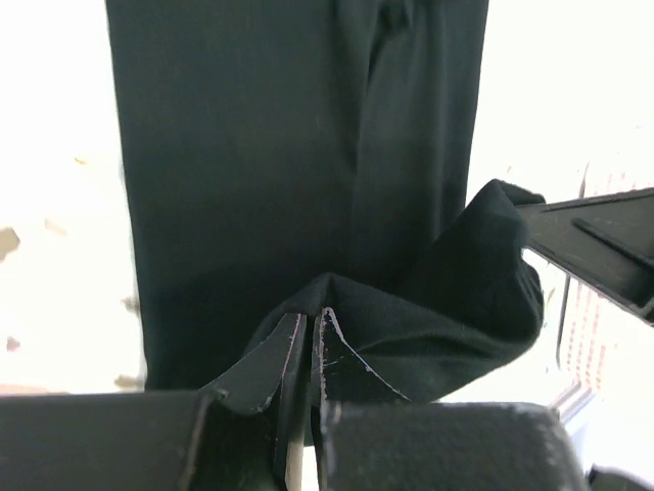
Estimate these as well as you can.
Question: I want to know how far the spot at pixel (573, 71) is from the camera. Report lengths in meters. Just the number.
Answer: 0.39

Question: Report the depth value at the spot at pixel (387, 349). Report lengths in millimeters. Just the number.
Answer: 206

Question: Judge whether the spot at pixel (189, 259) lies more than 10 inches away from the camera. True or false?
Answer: false

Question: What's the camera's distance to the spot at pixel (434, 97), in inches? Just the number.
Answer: 10

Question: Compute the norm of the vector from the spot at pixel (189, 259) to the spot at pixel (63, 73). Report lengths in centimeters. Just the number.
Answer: 9

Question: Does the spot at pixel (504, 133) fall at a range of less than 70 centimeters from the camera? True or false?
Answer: true

